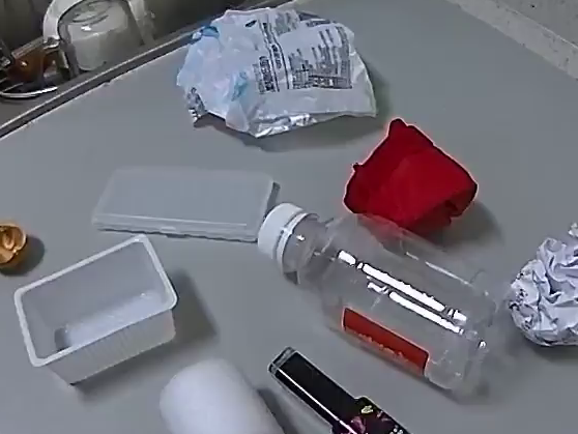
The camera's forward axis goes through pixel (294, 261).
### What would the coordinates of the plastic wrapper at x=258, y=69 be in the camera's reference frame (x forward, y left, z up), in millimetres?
394, 29, 127

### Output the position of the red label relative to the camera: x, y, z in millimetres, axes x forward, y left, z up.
293, -30, -29

